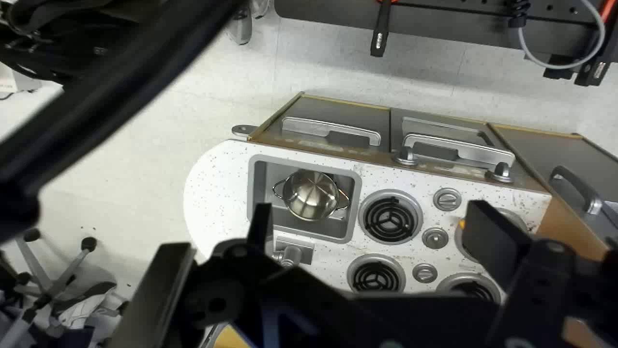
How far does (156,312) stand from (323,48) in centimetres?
132.7

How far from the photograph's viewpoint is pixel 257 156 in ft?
2.655

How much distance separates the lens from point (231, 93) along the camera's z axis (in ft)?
4.832

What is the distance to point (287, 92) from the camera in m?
1.414

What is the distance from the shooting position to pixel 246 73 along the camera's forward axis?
1.427 m

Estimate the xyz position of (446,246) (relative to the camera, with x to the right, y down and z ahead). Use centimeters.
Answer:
(29.7, 15.6, 76.4)

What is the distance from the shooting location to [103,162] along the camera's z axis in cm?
176.0

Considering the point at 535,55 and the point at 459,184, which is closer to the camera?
the point at 535,55

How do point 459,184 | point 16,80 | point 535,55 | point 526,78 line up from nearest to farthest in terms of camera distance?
point 535,55, point 459,184, point 526,78, point 16,80

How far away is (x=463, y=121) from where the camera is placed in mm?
1228

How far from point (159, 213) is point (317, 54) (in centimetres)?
113.0

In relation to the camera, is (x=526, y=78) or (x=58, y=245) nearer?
(x=526, y=78)

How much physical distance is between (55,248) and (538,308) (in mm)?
2596

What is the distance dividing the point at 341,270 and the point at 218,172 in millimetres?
378

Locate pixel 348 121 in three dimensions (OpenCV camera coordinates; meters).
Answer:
(0.117, -0.155, 1.043)

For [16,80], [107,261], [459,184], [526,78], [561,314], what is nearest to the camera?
[561,314]

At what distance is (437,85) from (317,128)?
1.888 ft

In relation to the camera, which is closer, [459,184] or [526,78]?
[459,184]

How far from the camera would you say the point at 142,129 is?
1.635 metres

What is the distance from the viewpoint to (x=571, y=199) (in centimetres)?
67.9

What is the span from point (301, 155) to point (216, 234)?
0.325 meters

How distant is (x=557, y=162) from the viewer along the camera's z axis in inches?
34.69

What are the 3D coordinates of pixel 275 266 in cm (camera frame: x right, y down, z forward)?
(-1.0, 2.8, 10.7)
